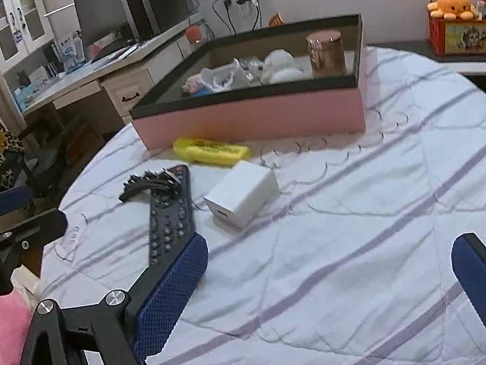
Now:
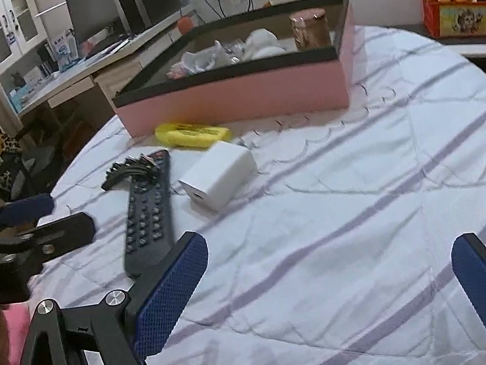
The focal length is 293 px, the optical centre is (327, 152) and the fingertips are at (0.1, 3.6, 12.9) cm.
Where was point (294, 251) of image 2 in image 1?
[318, 268]
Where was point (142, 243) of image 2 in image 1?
[168, 257]
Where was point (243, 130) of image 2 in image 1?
[263, 150]
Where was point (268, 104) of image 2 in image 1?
[287, 126]
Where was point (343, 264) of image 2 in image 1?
[364, 280]
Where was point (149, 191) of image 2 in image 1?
[171, 206]
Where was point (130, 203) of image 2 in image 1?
[151, 216]
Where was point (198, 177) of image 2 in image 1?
[223, 196]
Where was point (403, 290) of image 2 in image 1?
[418, 303]
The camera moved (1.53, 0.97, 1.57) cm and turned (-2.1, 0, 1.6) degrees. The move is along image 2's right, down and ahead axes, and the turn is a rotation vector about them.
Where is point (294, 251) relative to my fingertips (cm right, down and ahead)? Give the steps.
Same point in image 1: (318, 268)
Lens distortion: small
Corrected for the turn = (318, 268) rotated by (2.1, 0, -1.6) degrees = (321, 256)
Disparity in x = 321 − 294 = 27 px
Pixels from centre = 321 − 327 = -6 px
Depth = (focal length × move right − pixels from centre × move ahead) ÷ disparity = (293 × 1.53 − (-6) × 1.57) ÷ 27 = (448.29 − (-9.42)) ÷ 27 = 457.71 ÷ 27 = 17.0 cm
Right of the camera ≈ -2.0 cm
Down from the camera ≈ 5.9 cm
From the fingertips = (right, down, depth) − fingertips = (-2.0, 5.9, 17.0) − (0.1, 3.6, 12.9) = (-2.1, 2.3, 4.1) cm
Between the fingers? no
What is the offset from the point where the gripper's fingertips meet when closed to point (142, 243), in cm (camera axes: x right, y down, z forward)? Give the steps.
Same point in image 1: (168, 257)
Lens distortion: too large to triangulate
Estimated depth ≈ 16.7 cm
Right of the camera ≈ -12.9 cm
Down from the camera ≈ 6.3 cm
From the fingertips = (right, down, depth) − fingertips = (-12.9, 6.3, 16.7) − (0.1, 3.6, 12.9) = (-13.0, 2.7, 3.8) cm
Between the fingers? no
